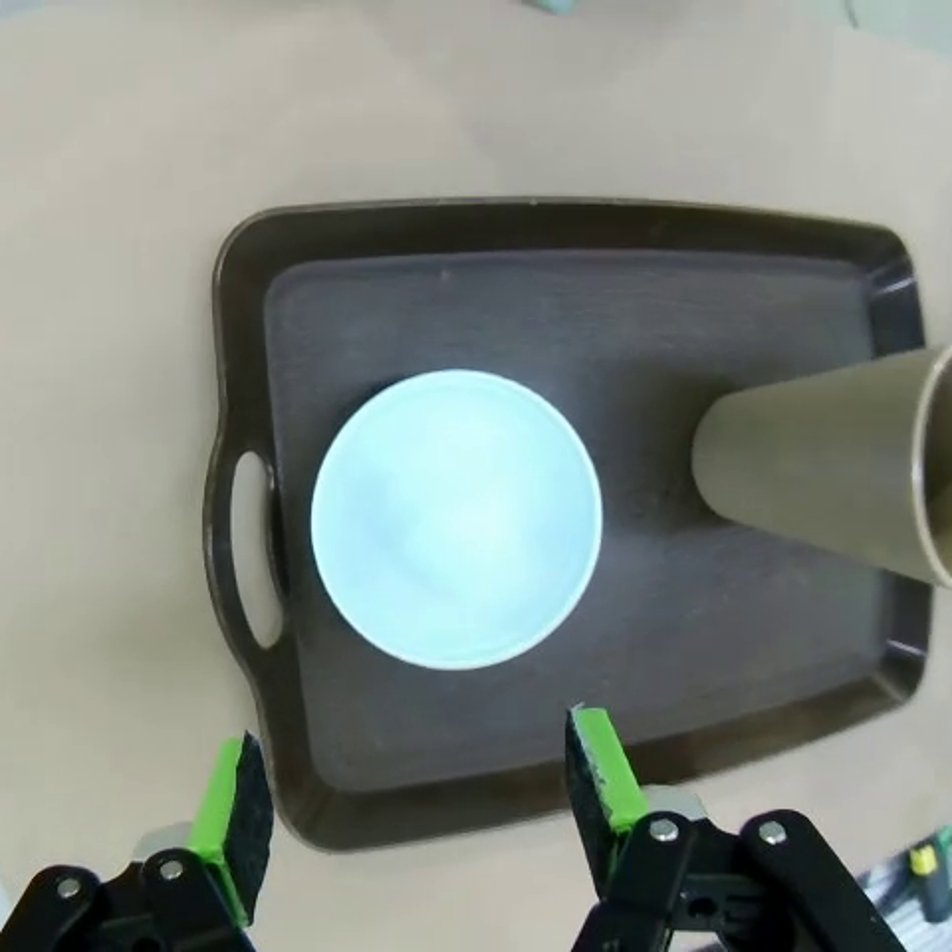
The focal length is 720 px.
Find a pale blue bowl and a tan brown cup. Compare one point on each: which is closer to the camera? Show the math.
Pale blue bowl: pixel (457, 520), depth ≈ 30.8 cm
Tan brown cup: pixel (843, 476), depth ≈ 21.5 cm
Comparison: 21.5 < 30.8
Closer to the camera: tan brown cup
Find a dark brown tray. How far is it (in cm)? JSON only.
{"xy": [417, 298], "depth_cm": 32.0}
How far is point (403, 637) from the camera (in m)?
0.278
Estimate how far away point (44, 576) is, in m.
0.308
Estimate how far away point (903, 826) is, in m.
0.394
